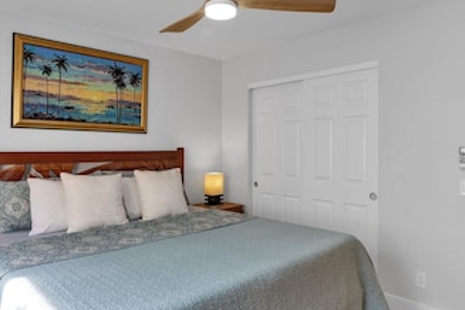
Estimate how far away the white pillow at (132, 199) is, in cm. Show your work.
Edges: (127, 172), (135, 219)
True size ≈ 39.7 cm
Size in the image = √((135 − 127)² + (219 − 172)²) = 48 px
Focal length ≈ 390 px
Depth = focal length × true size / size in the image = 390 × 39.7 / 48 = 322.6 cm
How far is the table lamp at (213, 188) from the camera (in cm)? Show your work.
Edges: (214, 171), (214, 205)
True size ≈ 36.7 cm
Size in the image = 205 − 171 = 34 px
Depth = focal length × true size / size in the image = 390 × 36.7 / 34 = 421.0 cm
